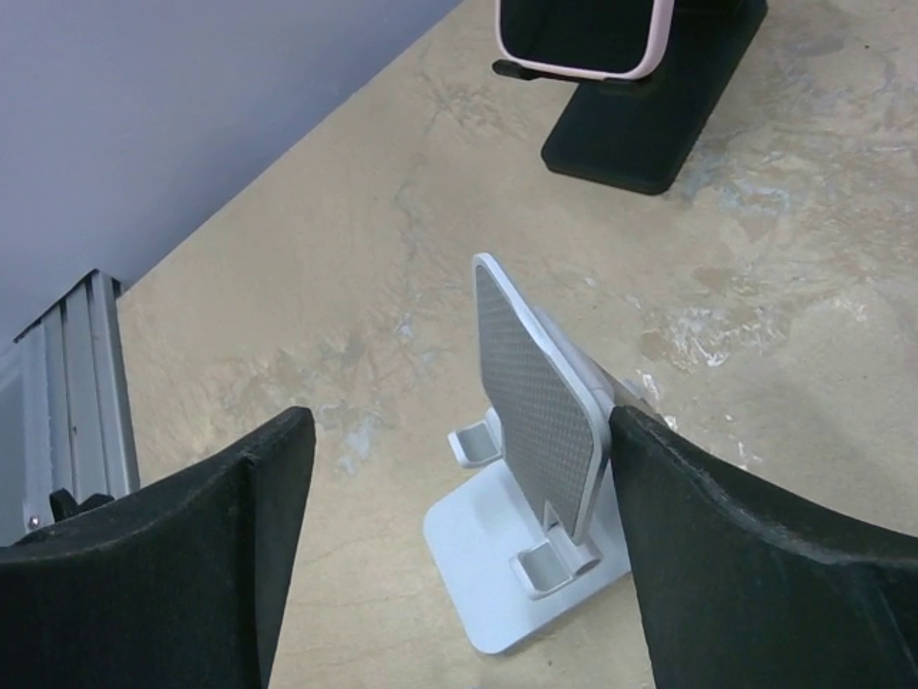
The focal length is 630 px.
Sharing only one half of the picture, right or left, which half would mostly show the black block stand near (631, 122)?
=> right
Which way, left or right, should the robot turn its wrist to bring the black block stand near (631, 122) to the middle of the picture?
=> right
